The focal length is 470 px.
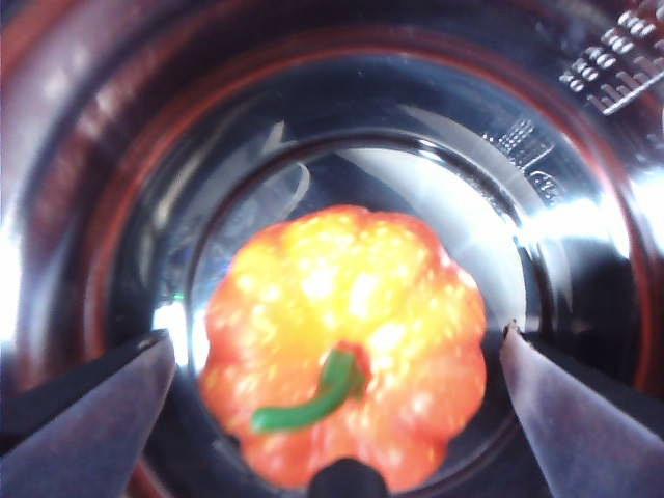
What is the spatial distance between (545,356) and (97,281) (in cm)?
12.0

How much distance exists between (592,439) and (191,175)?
0.13m

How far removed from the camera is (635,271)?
0.14m

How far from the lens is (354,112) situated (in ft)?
0.53

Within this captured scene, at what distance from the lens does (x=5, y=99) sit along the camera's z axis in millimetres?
96

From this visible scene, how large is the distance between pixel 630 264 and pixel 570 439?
8.0 cm

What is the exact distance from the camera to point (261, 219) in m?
0.17

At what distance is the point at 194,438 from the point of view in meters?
0.13

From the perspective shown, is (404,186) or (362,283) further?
(404,186)

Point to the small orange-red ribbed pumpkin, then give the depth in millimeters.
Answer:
(349, 398), 103 millimeters

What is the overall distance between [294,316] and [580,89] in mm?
100

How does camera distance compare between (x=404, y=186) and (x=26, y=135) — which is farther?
(x=404, y=186)

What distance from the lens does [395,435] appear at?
103mm

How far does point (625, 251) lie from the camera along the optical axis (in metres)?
0.14

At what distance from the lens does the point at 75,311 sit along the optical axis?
131 mm

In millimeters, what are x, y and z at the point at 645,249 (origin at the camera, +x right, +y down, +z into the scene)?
(89, 1, 137)

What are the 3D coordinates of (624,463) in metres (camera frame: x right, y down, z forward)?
(0.042, 0.032, 0.069)

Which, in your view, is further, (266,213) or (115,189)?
(266,213)
